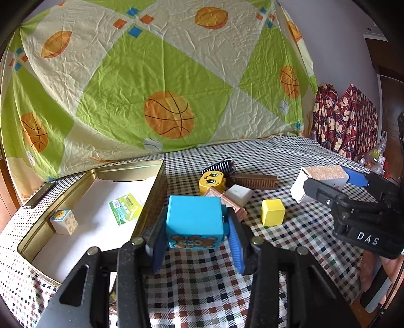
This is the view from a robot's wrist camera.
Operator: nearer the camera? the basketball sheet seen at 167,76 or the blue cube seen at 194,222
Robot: The blue cube
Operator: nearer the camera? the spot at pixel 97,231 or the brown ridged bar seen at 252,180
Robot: The spot at pixel 97,231
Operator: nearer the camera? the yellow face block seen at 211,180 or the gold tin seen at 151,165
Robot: The yellow face block
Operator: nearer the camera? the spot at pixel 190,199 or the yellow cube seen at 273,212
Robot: The spot at pixel 190,199
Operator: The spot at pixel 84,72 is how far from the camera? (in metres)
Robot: Roughly 0.299m
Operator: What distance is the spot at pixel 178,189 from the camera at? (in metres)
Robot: Roughly 0.304m
